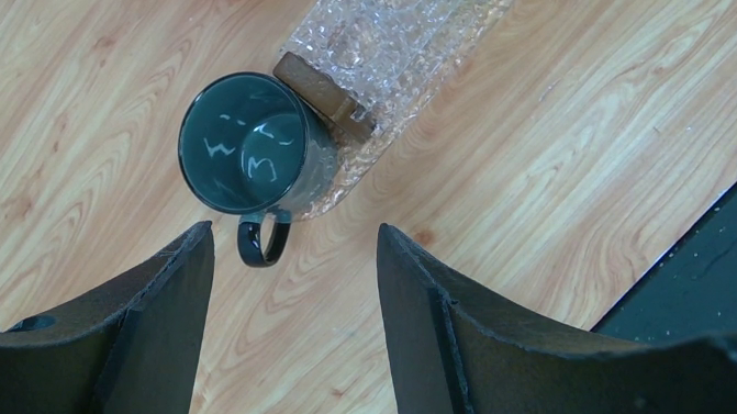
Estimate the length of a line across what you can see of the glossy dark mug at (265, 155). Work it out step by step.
Real span ≈ 8.9 cm
Endpoints: (203, 202), (318, 117)
Span in the image = √((318 - 203)² + (202 - 117)²) = 143 px
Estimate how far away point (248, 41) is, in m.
0.41
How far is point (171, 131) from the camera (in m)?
0.42
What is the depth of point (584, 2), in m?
0.32
